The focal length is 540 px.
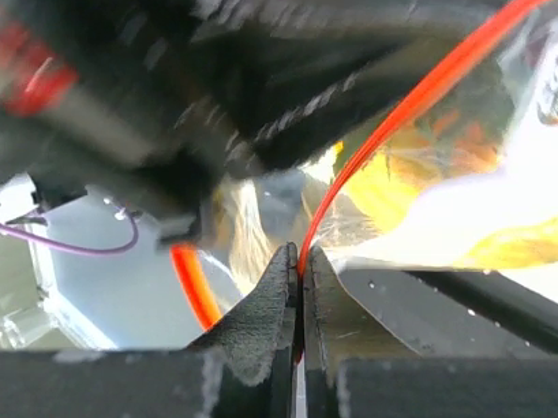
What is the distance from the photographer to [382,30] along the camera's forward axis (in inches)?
4.55

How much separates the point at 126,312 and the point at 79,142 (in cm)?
78.8

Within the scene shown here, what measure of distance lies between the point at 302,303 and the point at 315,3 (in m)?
0.06

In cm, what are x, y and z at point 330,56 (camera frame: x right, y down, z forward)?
(1.2, -3.7, 12.8)

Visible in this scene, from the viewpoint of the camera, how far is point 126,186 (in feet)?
0.44

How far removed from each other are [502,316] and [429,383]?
16.00 inches

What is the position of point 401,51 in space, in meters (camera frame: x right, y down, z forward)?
(0.031, -0.040, 0.130)

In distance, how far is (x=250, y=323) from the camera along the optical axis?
0.295 feet

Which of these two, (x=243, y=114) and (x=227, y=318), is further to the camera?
(x=243, y=114)

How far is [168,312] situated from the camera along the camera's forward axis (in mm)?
762

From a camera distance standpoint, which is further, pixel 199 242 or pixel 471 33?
pixel 199 242

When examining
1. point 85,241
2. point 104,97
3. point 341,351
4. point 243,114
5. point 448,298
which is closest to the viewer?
point 341,351

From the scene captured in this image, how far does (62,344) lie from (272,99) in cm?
109.0

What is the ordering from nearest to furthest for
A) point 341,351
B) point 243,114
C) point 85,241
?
point 341,351 → point 243,114 → point 85,241

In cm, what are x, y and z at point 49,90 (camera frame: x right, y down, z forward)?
(-4.6, -2.4, 10.8)

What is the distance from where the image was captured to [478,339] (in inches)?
16.27

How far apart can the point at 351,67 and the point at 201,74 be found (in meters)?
0.04

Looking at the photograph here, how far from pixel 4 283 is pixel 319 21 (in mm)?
2362

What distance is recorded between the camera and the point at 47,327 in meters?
1.08

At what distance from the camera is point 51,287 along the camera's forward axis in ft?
3.50

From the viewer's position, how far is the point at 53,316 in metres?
1.10

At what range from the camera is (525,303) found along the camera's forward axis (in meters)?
0.38

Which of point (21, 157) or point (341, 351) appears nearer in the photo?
point (341, 351)
